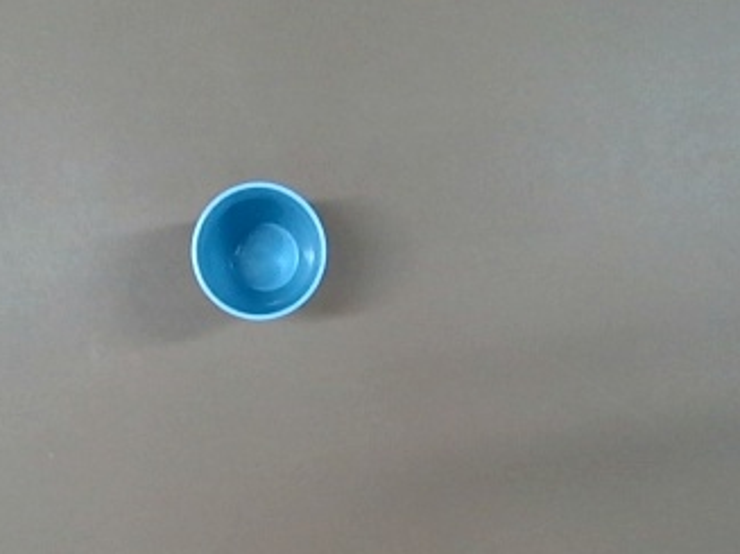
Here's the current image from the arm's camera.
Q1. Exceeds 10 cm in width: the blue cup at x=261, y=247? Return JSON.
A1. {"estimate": false}

